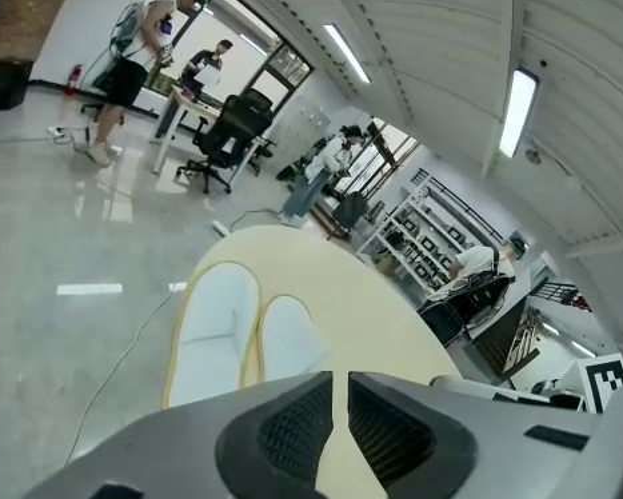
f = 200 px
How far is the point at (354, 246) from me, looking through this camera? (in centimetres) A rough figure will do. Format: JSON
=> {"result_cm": 433}
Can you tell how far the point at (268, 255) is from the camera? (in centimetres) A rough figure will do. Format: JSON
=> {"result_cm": 48}
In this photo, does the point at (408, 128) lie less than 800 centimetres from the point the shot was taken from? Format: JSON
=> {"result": true}
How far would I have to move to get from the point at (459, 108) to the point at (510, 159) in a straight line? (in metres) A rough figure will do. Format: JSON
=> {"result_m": 1.07}
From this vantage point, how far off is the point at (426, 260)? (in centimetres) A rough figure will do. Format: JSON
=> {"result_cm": 306}
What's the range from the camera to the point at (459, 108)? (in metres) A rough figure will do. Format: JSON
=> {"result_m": 2.21}
